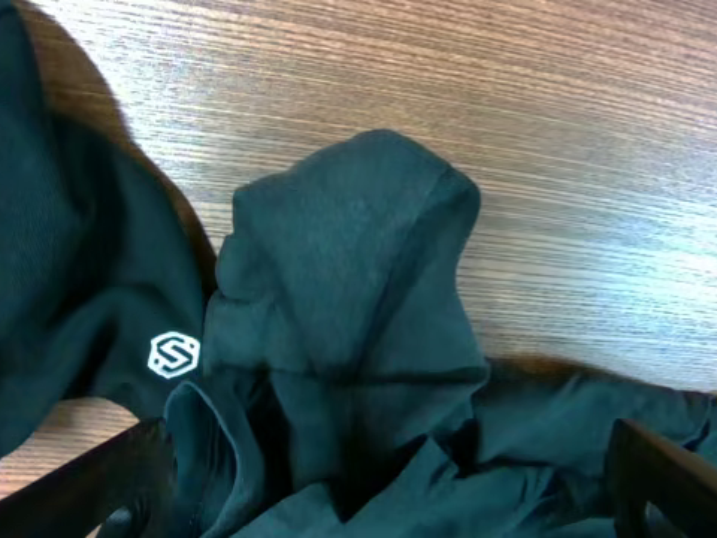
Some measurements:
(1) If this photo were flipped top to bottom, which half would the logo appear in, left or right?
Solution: left
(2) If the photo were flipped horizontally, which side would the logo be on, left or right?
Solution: right
